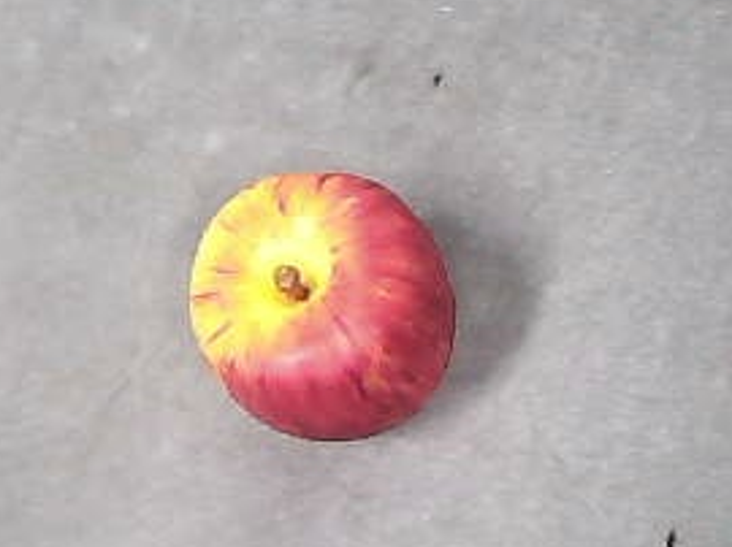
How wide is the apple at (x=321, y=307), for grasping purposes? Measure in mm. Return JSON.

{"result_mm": 70}

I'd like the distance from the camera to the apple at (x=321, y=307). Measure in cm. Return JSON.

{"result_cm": 30.8}

